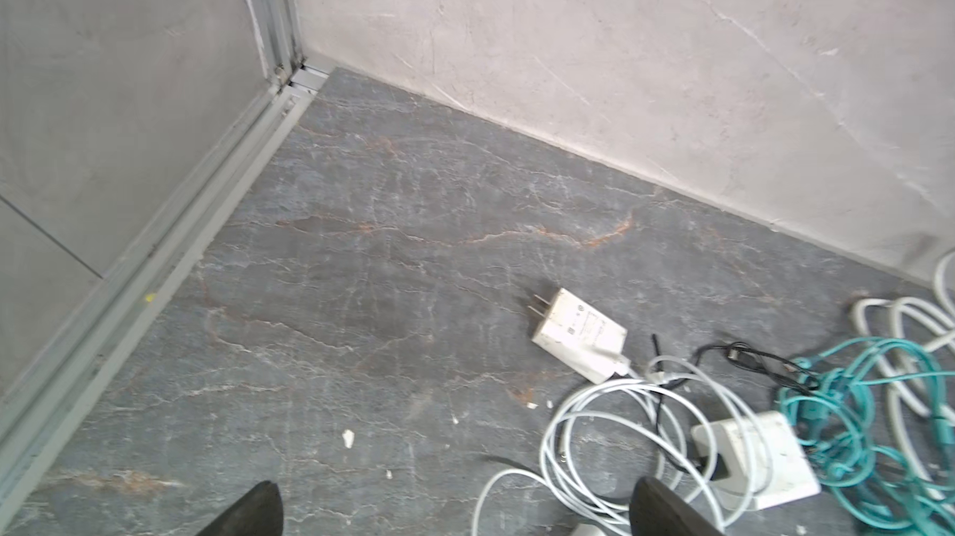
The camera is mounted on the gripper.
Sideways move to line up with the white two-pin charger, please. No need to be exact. 4 inches right.
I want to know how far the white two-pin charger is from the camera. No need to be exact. 11 inches.
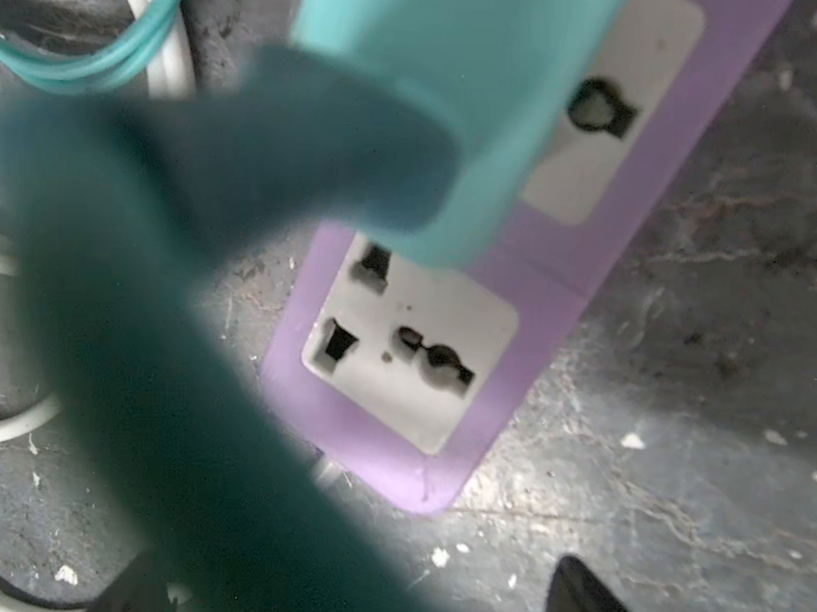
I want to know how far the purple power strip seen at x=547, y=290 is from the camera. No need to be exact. 4 inches.
